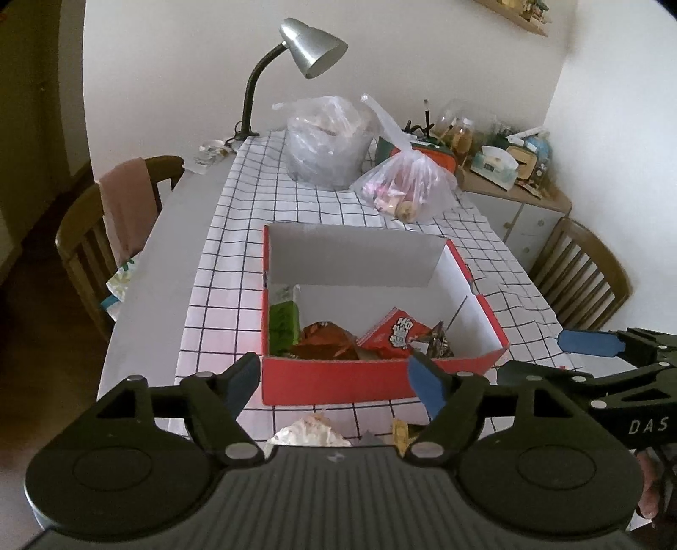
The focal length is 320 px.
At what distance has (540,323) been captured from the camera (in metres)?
0.531

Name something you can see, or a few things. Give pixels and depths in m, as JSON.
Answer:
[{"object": "green pack", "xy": [282, 322], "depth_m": 0.399}, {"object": "red packet", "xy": [396, 334], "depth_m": 0.419}, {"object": "long tabletop", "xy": [199, 203], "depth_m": 0.626}, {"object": "lamp", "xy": [305, 49], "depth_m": 0.605}, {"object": "red box", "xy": [339, 381], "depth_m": 0.309}, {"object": "brown pouch", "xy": [326, 343], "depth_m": 0.350}]

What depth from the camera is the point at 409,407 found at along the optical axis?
372 mm

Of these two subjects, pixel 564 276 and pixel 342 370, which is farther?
pixel 564 276

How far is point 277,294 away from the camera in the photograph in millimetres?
463

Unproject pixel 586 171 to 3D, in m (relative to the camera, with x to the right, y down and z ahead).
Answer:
(1.026, -0.451, 0.927)

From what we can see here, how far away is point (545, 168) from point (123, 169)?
1468 millimetres

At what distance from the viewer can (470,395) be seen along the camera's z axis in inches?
3.22

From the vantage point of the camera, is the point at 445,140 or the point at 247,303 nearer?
the point at 247,303

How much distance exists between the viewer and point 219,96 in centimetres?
86.9

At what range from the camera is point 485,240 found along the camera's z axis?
28.26 inches

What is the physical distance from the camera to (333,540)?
37mm

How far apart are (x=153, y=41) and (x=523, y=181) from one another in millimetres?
1452

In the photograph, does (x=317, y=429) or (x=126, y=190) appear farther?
(x=126, y=190)

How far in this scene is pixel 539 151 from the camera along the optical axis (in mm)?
1029

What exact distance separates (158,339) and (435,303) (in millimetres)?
431

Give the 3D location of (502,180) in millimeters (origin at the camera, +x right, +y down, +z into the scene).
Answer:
(589, -357, 963)

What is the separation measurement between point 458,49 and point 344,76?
1.483 ft
